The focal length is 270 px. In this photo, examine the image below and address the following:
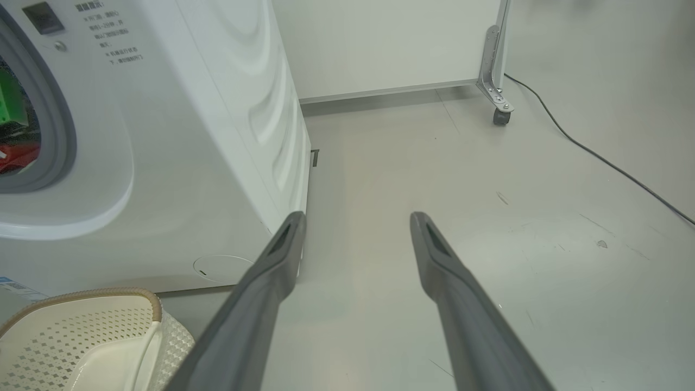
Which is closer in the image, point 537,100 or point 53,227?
point 53,227

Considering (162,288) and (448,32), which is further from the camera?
(448,32)

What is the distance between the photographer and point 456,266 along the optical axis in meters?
0.084

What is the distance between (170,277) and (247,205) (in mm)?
270

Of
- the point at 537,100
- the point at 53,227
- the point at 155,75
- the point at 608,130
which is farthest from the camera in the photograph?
the point at 537,100

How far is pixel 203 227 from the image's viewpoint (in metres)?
0.393

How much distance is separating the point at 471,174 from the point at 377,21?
0.515 meters

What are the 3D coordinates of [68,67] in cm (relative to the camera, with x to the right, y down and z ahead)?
(-25.6, -13.8, 23.7)

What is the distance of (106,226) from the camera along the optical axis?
14.70 inches

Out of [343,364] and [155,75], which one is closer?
[155,75]

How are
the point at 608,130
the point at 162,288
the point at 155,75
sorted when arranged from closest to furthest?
the point at 155,75
the point at 162,288
the point at 608,130

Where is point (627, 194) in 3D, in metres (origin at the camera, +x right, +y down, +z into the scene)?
(0.685, -0.048, 0.604)

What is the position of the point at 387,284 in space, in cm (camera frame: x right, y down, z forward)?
(9.0, 14.2, 54.2)

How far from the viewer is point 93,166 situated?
1.063ft

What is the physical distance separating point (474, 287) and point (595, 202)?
77.3cm

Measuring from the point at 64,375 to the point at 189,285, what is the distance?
26.5cm

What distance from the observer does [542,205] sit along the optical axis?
0.621m

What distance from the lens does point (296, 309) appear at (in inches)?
20.81

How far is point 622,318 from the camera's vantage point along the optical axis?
1.440ft

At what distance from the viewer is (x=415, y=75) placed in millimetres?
878

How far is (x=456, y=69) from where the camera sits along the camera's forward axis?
872mm

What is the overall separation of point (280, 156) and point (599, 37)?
1731 mm

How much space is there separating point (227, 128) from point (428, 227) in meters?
0.290
